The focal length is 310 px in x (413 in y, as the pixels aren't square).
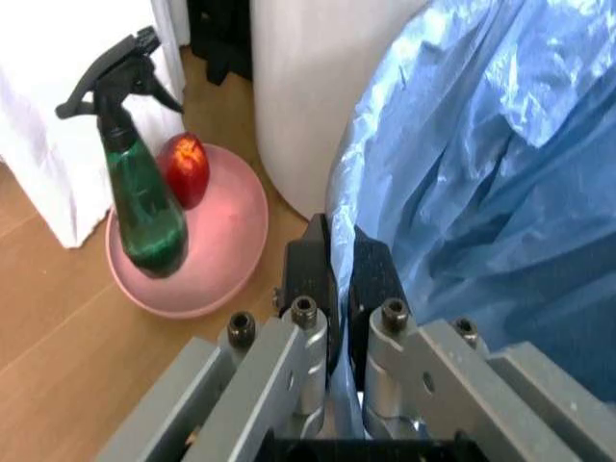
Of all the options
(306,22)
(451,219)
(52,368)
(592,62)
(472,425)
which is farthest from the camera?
(52,368)

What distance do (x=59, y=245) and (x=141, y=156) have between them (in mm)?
215

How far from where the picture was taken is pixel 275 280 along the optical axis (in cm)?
43.5

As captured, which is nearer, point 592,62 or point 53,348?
point 592,62

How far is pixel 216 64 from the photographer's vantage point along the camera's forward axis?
0.57 meters

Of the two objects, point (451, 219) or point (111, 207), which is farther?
point (111, 207)

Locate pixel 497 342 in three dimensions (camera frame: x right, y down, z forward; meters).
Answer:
(0.154, 0.066, 0.248)

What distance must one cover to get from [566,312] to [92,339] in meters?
0.48

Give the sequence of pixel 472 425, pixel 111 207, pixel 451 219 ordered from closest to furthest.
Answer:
pixel 472 425, pixel 451 219, pixel 111 207

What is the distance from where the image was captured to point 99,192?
414mm

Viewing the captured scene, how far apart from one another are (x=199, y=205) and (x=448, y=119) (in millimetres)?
371

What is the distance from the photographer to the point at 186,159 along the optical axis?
0.41 metres

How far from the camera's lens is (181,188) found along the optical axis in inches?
16.46

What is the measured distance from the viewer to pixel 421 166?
0.21 meters

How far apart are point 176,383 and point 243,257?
0.37 metres

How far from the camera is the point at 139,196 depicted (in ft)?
1.08

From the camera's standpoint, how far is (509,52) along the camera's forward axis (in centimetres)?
17.8

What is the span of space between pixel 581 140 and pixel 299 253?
0.655 ft

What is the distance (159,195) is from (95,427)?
0.674 feet

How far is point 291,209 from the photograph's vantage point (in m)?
0.49

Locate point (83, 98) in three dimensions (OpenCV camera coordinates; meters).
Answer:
(-0.188, -0.085, 0.260)

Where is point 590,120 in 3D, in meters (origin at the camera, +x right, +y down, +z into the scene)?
(0.174, -0.051, 0.188)
